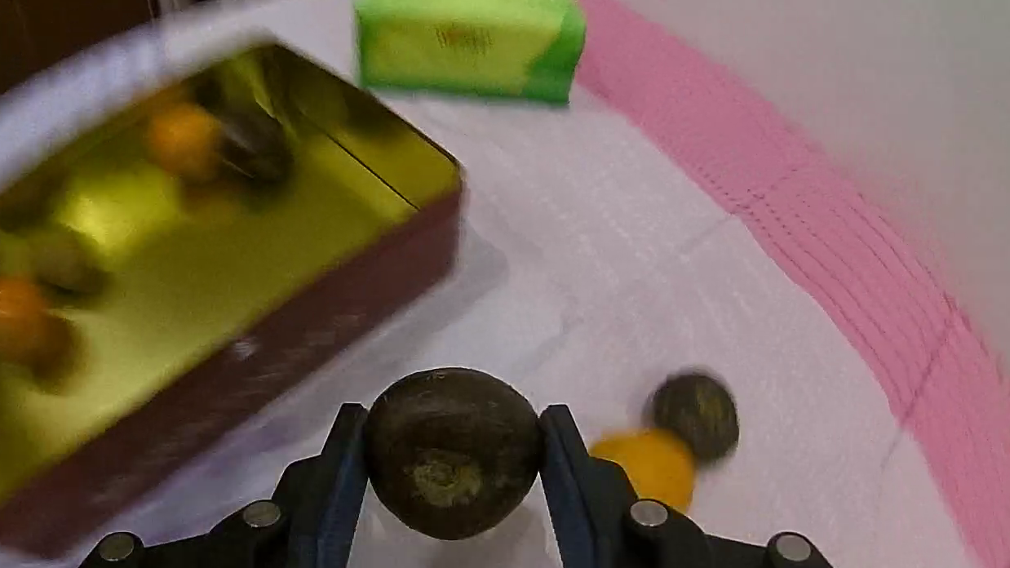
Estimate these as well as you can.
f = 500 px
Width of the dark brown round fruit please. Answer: about 3.9 centimetres
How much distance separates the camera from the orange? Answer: about 13.9 centimetres
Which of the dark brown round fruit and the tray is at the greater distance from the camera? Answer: the tray
